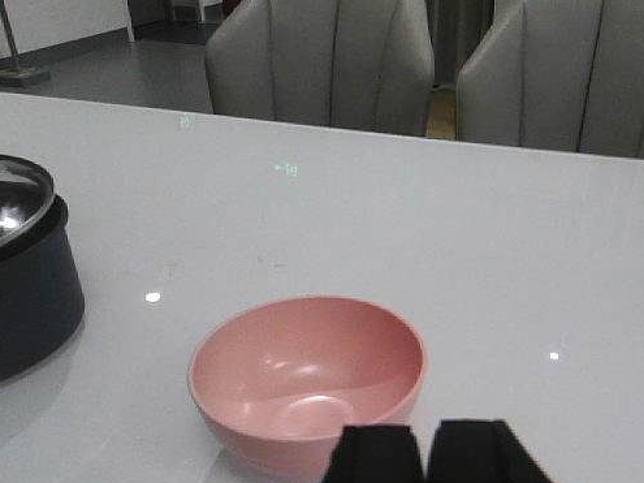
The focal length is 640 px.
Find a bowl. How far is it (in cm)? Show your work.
Position in the image: (293, 370)
Edges: (214, 433), (404, 319)
Apparent span = √((404 - 214)² + (433 - 319)²) = 222 px
Real span ≈ 13.3 cm
Distance from the camera = focal length · real span / apparent span = 640 · 13.3 / 222 = 38.3 cm
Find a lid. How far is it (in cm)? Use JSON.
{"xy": [25, 184], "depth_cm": 49.7}
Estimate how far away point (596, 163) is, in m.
0.821
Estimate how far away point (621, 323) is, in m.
0.512
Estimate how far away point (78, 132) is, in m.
0.863
